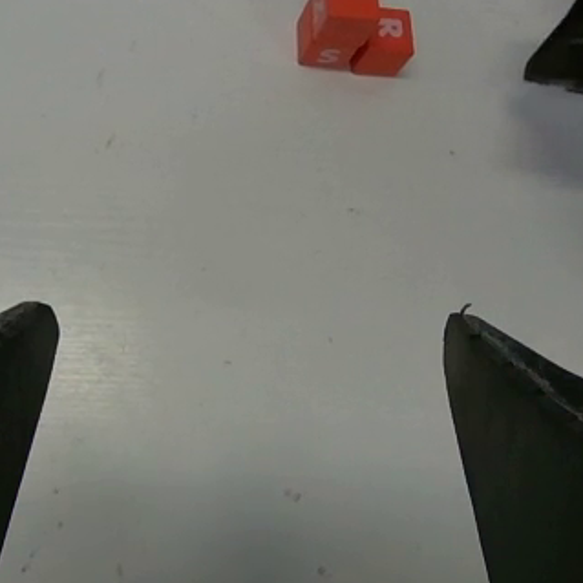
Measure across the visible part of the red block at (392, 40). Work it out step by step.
True size ≈ 4.2 cm
Edges: (373, 74), (409, 11)
Apparent size = √((409 − 373)² + (74 − 11)²) = 73 px
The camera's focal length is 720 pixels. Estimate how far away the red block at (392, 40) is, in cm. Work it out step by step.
Distance from the camera = focal length × true size ÷ apparent size = 720 × 4.2 ÷ 73 = 41.4 cm
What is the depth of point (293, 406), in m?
0.38
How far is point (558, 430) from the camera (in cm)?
8.8
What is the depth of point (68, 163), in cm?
38.4
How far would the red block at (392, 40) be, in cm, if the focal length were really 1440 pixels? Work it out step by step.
Distance from the camera = focal length × true size ÷ apparent size = 1440 × 4.2 ÷ 73 = 82.8 cm
